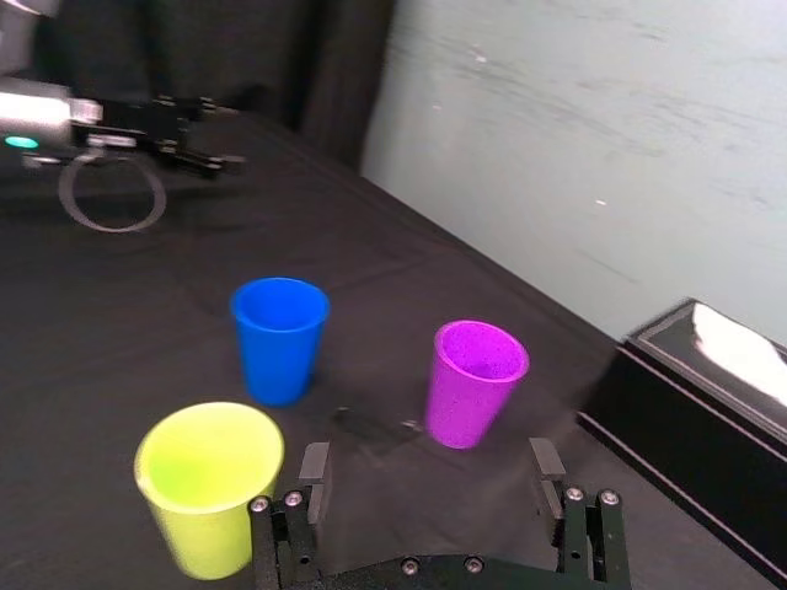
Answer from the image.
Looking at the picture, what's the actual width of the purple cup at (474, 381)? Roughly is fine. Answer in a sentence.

I'd say 6 centimetres.

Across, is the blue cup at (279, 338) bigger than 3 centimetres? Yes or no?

Yes.

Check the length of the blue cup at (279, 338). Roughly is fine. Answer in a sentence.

It's about 10 centimetres long.

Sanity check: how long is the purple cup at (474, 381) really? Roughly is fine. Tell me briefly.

10 centimetres end to end.

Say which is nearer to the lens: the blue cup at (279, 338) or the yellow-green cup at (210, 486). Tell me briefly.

the yellow-green cup

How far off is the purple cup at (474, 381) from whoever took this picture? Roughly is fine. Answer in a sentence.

That's 31 centimetres.

